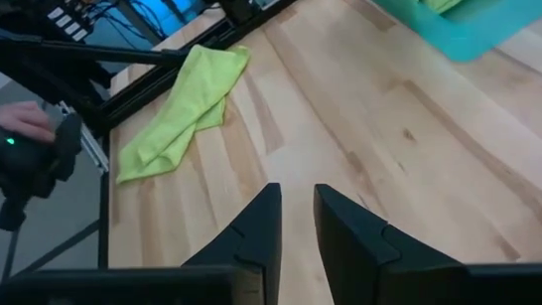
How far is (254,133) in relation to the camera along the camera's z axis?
475 millimetres

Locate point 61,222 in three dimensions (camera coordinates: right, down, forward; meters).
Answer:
(-1.291, 0.426, 1.999)

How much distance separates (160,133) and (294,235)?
30.8cm

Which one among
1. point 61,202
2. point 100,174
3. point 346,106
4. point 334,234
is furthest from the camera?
point 61,202

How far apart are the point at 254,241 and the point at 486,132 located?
34.5 cm

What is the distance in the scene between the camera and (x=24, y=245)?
205.3 cm

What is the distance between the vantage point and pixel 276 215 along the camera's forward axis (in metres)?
0.079

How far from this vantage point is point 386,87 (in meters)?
0.409

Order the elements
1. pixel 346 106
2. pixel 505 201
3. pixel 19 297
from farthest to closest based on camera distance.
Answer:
pixel 346 106 → pixel 505 201 → pixel 19 297

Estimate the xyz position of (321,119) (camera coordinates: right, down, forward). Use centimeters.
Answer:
(6.7, -4.4, 43.3)

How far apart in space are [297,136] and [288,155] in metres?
0.030

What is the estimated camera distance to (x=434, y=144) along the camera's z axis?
34.6 cm

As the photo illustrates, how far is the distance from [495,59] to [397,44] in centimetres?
12.1

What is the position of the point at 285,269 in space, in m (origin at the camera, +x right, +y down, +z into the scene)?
(0.016, 0.127, 0.354)

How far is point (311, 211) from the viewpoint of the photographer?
374 mm

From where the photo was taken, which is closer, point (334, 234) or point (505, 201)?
point (334, 234)

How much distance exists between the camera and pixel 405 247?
0.066 metres

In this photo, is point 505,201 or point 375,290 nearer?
point 375,290

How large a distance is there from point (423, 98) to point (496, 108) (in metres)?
0.075

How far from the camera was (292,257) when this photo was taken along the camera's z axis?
35.7 cm

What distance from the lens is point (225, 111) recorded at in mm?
530

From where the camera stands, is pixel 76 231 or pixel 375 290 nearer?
pixel 375 290

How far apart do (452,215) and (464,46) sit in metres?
0.191
